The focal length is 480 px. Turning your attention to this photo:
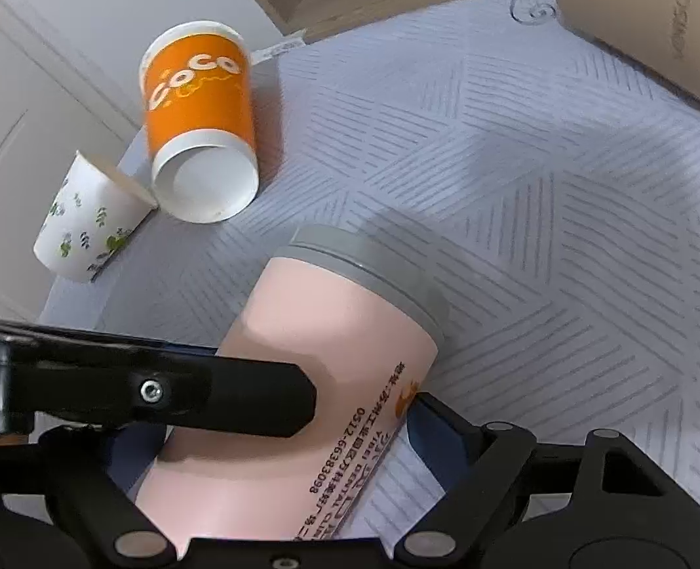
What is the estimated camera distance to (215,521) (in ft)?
0.388

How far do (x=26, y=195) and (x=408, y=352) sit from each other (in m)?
1.303

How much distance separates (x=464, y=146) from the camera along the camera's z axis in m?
0.219

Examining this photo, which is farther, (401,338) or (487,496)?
(401,338)

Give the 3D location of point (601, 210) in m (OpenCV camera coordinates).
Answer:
(0.097, -0.028, 0.168)

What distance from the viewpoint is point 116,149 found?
1.321 m

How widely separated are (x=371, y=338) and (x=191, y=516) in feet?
0.230

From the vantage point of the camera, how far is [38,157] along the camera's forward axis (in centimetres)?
109.7

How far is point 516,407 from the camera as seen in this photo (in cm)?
14.8

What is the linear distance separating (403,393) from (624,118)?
0.157 meters

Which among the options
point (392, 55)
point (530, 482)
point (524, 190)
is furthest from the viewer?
point (392, 55)

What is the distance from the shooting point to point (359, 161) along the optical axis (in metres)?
0.250

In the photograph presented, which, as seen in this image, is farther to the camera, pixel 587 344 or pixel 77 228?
pixel 77 228

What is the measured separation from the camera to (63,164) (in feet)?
3.821

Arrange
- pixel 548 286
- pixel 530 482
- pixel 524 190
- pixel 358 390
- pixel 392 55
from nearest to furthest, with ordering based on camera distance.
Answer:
pixel 530 482
pixel 358 390
pixel 548 286
pixel 524 190
pixel 392 55

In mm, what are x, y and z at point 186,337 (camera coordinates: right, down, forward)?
(-85, 28, 243)

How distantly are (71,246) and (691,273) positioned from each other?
34.9 cm

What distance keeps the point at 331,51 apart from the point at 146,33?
1.030m

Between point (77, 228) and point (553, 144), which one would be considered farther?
point (77, 228)

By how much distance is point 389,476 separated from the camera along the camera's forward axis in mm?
155

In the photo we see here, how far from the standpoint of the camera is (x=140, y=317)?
0.272m

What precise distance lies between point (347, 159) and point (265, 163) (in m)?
0.063

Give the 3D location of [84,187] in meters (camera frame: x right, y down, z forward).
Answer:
(-0.176, -0.067, 0.287)
